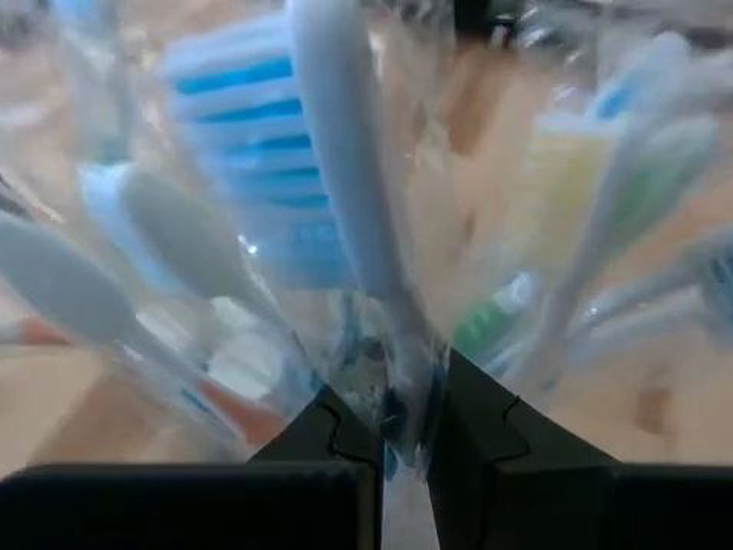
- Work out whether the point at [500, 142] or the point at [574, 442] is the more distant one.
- The point at [500, 142].
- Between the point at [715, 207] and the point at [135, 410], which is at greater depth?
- The point at [715, 207].
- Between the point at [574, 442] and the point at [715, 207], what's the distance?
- 372 mm.
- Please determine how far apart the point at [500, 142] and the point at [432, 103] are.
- 71 mm.
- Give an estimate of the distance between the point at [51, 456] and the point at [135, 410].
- 40 mm.
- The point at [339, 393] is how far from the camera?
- 76 mm.
